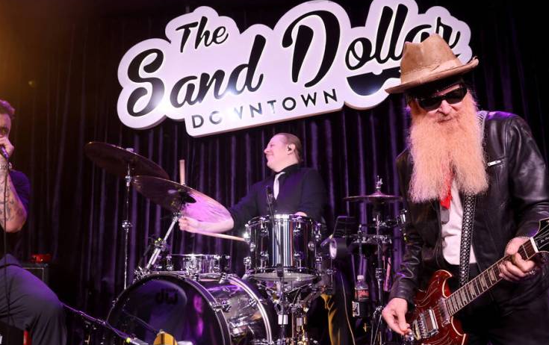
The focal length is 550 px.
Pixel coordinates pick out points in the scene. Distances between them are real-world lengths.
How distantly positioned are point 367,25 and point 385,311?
15.1 ft

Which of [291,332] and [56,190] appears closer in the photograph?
[291,332]

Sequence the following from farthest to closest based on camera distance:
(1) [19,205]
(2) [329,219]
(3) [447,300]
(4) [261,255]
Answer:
(2) [329,219] → (4) [261,255] → (1) [19,205] → (3) [447,300]

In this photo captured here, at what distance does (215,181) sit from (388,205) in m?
2.00

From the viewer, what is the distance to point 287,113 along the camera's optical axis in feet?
20.9

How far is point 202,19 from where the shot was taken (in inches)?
263

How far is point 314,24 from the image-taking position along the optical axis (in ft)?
21.3

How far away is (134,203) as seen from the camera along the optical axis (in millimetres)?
6506

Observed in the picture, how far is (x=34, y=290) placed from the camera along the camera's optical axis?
11.2 ft

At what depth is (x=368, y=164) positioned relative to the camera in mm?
6298

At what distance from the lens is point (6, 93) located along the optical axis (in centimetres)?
682

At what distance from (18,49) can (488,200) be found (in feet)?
21.0

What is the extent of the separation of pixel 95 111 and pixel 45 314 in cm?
383

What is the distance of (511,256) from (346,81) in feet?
14.9

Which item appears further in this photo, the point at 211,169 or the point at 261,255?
the point at 211,169

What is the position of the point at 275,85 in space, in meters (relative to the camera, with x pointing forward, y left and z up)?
(6.45, -0.01, 1.02)

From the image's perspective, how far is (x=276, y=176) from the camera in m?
5.89

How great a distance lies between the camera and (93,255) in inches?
253

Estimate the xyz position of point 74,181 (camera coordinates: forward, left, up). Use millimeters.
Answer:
(6642, 2459, -105)

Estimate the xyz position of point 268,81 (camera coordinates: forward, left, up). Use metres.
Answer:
(6.47, 0.07, 1.07)

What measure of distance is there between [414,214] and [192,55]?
460cm

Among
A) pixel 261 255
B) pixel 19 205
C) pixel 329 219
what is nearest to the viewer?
pixel 19 205

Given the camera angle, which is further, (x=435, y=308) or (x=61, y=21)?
(x=61, y=21)
